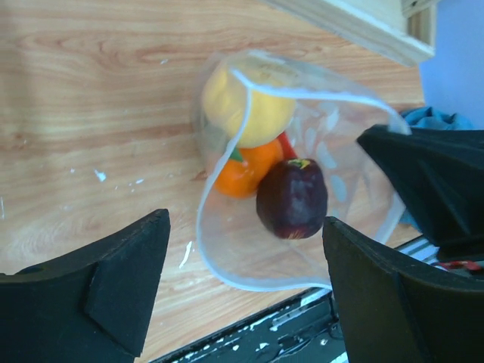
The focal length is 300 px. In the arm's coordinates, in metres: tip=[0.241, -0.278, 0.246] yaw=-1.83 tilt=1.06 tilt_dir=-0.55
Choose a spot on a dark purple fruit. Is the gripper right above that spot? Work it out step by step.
Dark purple fruit: at (293, 199)
Where the gripper would land: (157, 216)
Offset right in the image: about 0.096 m
Offset up in the image: about 0.019 m
Image right, in the arm's axes = (cos(yaw), sin(yaw)) = (cos(-1.83), sin(-1.83)) = (-0.256, -0.967)
Image up, in the arm's axes = (-sin(yaw), cos(yaw)) = (0.967, -0.256)
Move = offset right * image right + offset up * image up = 0.096 * (-0.256, -0.967) + 0.019 * (0.967, -0.256) = (-0.006, -0.098) m
Goal = tip + move = (0.241, -0.278) + (-0.006, -0.098) = (0.235, -0.376) m
Length of the move = sqrt((-0.006)^2 + (-0.098)^2) = 0.098 m
Lined up (within 0.02 m)? 0.098 >= 0.02, so no
